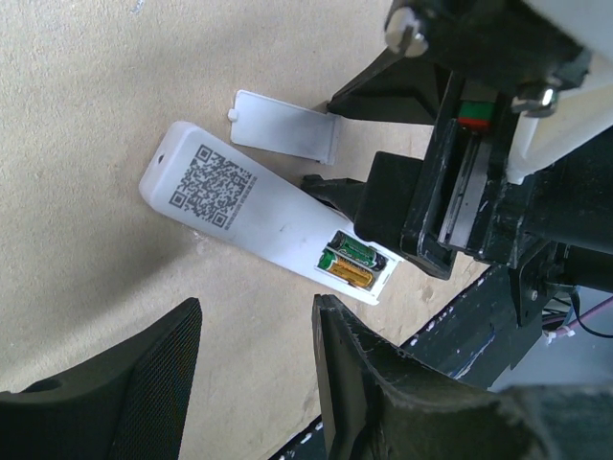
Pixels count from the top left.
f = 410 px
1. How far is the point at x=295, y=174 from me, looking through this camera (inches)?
8.3 inches.
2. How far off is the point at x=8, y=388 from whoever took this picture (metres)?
0.145 metres.
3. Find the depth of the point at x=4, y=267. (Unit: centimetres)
13.8 centimetres.
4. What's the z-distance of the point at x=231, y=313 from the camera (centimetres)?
20.2 centimetres.
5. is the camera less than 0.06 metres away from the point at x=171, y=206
No.
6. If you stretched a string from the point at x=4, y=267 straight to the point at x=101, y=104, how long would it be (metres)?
0.068 metres.
